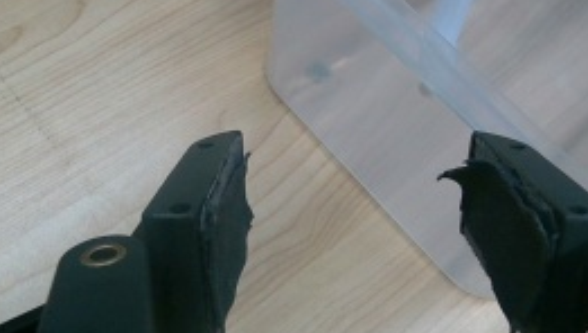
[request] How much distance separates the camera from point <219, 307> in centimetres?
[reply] 8.6 centimetres
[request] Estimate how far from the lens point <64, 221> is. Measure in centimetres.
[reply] 21.1 centimetres
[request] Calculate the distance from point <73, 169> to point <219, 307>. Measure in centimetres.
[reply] 16.2 centimetres
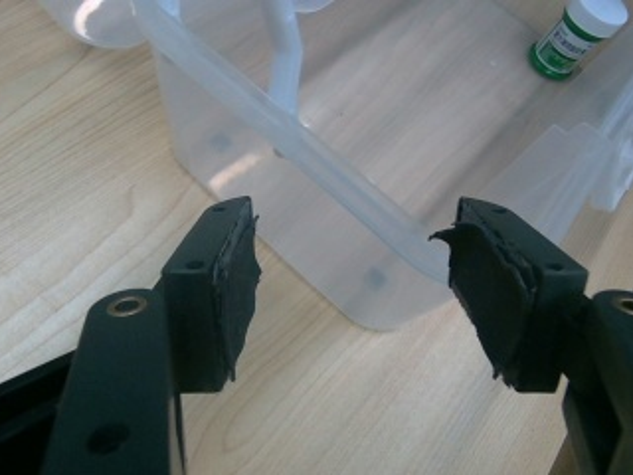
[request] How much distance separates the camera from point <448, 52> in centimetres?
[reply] 32.7 centimetres
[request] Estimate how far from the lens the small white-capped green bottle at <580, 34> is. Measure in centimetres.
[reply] 30.2 centimetres
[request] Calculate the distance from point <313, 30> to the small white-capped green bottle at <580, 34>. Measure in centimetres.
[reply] 19.2 centimetres
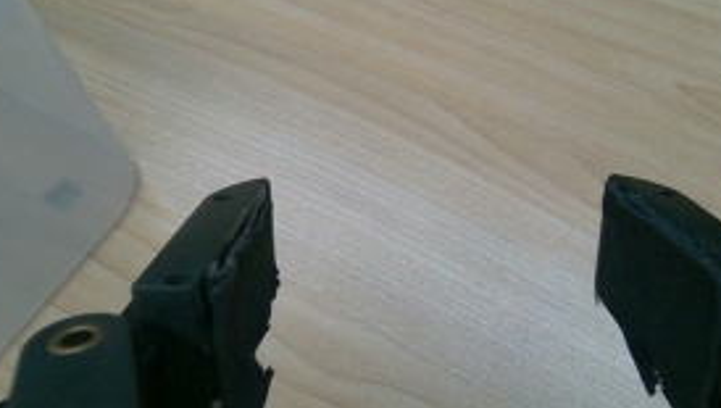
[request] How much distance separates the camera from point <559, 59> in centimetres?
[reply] 23.9 centimetres
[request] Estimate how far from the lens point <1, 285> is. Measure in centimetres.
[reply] 17.9 centimetres
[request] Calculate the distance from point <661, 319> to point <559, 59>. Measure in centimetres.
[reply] 18.3 centimetres
